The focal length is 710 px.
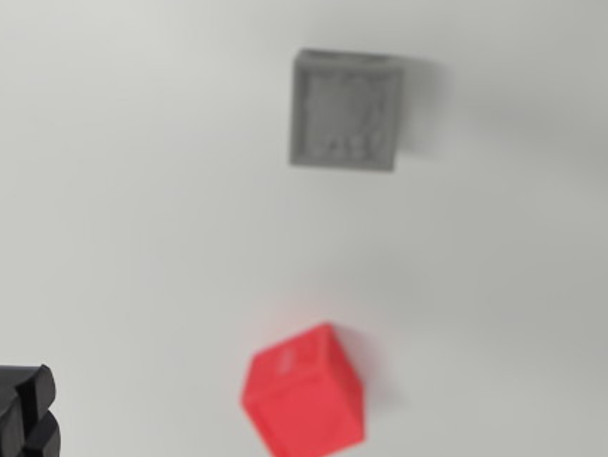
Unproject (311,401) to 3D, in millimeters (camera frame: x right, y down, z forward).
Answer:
(5, 97, 407)

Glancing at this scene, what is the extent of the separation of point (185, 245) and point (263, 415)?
110mm

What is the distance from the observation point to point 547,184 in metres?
0.410

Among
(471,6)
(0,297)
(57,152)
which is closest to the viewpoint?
(471,6)

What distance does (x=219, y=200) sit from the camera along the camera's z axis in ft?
1.402

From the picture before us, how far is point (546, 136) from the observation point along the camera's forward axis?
0.401 meters

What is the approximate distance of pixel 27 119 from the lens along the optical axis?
0.421m

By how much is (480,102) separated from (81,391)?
30.7cm

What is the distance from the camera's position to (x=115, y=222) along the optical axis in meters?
0.436

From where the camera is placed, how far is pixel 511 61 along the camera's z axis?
15.35 inches

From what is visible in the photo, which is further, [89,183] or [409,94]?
[89,183]

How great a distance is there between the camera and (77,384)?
47.3 cm

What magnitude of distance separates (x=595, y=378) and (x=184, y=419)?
0.264m

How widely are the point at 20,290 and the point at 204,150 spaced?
146mm

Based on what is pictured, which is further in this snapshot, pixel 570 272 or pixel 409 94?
pixel 570 272

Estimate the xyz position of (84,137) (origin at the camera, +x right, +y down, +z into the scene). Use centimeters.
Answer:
(-12.6, -5.2, 42.2)

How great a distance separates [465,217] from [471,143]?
0.045 m

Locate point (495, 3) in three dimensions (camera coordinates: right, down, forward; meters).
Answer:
(0.104, -0.123, 0.381)

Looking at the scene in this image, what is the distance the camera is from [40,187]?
0.433 m

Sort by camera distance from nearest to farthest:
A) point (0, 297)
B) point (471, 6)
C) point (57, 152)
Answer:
1. point (471, 6)
2. point (57, 152)
3. point (0, 297)

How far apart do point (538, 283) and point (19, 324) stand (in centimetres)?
32.0

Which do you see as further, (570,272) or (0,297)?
(0,297)

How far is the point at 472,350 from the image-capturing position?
447 mm
